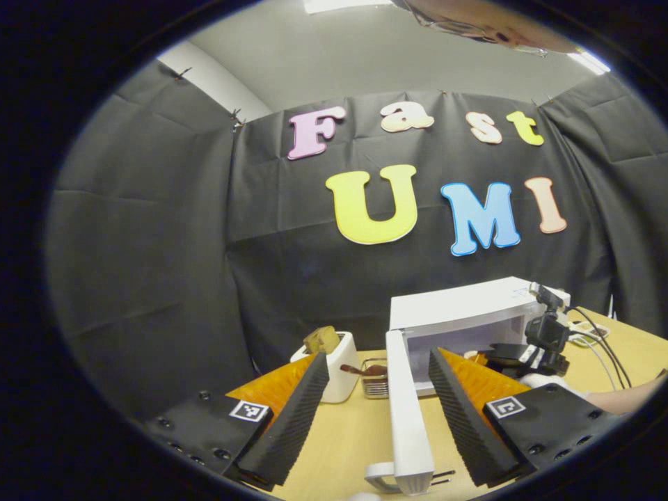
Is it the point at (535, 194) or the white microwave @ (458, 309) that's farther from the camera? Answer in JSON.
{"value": "point at (535, 194)"}
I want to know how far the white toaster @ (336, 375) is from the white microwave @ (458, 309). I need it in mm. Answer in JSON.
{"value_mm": 349}
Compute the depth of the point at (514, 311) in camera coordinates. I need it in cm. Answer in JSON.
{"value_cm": 34.2}
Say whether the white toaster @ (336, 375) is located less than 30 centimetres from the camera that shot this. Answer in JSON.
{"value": false}
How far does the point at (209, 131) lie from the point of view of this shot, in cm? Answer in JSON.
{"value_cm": 86.8}
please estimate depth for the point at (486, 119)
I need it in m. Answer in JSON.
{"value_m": 0.799}
